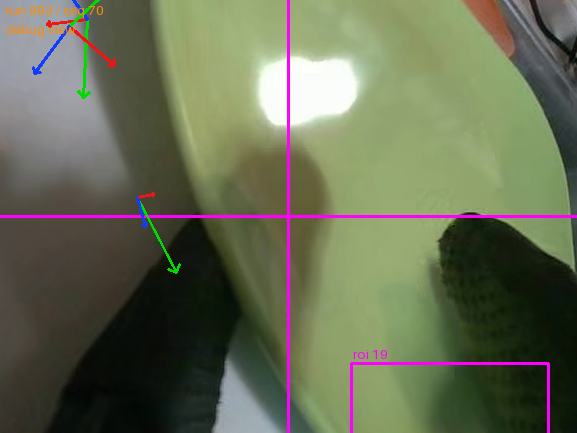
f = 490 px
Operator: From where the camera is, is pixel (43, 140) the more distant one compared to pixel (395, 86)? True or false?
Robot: false
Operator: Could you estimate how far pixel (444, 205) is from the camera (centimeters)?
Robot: It's roughly 18.3 centimeters from the lens.
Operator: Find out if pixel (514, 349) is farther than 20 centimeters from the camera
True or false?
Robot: false
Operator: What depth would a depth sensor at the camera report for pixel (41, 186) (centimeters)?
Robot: The depth is 8.8 centimeters.
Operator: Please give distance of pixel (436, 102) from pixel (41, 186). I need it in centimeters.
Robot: It comes to 17.0 centimeters.
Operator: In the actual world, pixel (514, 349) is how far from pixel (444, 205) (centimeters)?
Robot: 11.5 centimeters or so.
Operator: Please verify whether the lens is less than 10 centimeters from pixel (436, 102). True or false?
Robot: false
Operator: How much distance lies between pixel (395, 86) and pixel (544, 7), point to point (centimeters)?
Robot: About 45.7 centimeters, straight-line.
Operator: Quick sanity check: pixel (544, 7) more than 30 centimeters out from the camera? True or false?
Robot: true
